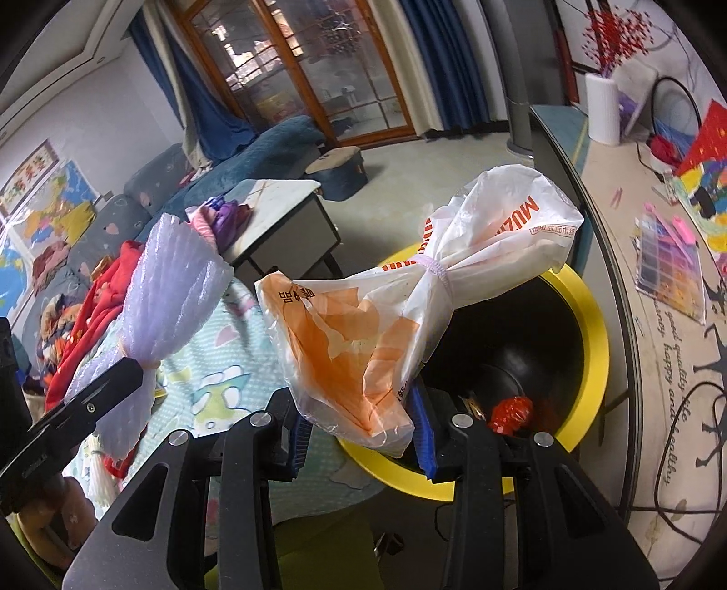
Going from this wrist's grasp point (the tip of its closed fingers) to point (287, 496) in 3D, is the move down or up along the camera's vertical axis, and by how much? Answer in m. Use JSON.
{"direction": "down", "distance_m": 0.121}

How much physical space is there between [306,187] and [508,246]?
32.55 inches

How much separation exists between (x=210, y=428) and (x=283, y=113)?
2.740m

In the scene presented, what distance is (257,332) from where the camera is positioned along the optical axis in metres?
0.280

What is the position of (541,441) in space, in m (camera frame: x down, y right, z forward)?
(0.043, 0.054, 0.062)

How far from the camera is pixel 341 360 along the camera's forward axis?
96mm

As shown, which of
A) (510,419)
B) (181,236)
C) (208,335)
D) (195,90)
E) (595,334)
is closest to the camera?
(181,236)

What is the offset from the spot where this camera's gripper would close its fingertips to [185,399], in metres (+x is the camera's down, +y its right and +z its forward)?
(0.065, -0.178, 0.097)

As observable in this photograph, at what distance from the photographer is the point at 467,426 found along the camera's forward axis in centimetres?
7.5

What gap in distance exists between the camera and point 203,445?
6.5 centimetres

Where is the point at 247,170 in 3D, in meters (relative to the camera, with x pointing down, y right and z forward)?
(-0.786, -0.700, 1.483)

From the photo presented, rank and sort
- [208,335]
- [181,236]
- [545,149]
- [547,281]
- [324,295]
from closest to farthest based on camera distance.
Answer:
[324,295], [181,236], [547,281], [208,335], [545,149]

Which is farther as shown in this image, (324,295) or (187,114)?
(187,114)

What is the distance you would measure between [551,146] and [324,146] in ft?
6.865

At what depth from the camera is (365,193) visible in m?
1.529

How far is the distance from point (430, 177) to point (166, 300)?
1531mm

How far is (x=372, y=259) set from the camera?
1142mm

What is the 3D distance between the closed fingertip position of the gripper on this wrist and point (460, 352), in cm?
31.2

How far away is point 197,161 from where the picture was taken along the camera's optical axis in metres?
2.004

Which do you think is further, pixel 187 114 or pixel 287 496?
pixel 187 114

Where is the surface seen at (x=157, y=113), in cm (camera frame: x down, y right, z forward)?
(-219.0, -241.2, 205.5)

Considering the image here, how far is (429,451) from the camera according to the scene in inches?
2.75

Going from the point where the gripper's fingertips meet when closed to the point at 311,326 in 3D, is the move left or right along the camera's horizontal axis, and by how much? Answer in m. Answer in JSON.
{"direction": "left", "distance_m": 0.018}

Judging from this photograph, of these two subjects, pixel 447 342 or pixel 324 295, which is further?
pixel 447 342

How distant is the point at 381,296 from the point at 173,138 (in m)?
3.701

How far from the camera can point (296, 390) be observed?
0.084 metres

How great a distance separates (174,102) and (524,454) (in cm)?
305.6
